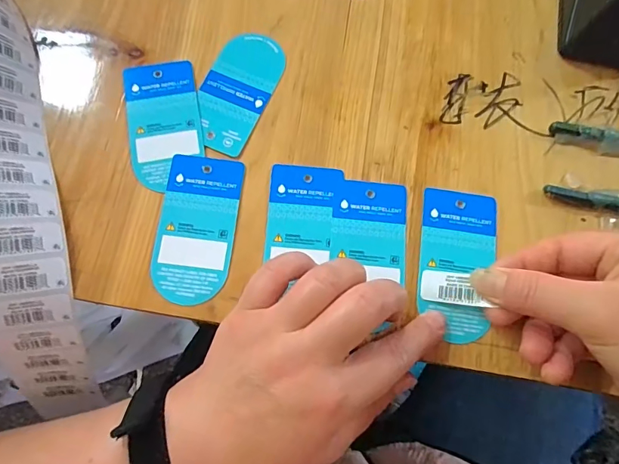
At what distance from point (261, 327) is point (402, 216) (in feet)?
0.377

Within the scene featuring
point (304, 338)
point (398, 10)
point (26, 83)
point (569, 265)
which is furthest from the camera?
point (398, 10)

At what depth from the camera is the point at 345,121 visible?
0.939 ft

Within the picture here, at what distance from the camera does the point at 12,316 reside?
235mm

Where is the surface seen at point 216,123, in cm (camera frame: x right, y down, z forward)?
(-6.2, -7.2, 27.8)

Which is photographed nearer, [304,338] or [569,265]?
[304,338]

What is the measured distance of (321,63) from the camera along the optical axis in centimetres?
29.7

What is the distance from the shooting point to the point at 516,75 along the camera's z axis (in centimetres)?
30.4

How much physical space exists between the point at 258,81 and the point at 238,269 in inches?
5.18

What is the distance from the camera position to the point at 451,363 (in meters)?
0.249

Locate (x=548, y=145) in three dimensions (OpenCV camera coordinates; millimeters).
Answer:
(161, -59, 290)

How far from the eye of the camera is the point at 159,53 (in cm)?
29.0

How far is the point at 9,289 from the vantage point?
0.755 feet

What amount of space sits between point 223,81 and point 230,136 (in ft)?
0.140

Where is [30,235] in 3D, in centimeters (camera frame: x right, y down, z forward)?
(-16.1, 0.2, 23.7)

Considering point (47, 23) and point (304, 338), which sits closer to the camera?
point (304, 338)

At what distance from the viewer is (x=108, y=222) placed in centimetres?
25.5

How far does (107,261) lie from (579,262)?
10.43 inches

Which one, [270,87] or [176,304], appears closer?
[176,304]

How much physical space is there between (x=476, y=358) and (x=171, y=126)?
9.37 inches

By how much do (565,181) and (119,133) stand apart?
294 mm

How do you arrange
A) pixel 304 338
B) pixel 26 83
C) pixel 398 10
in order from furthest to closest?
pixel 398 10
pixel 26 83
pixel 304 338

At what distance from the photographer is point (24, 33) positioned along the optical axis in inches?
10.89
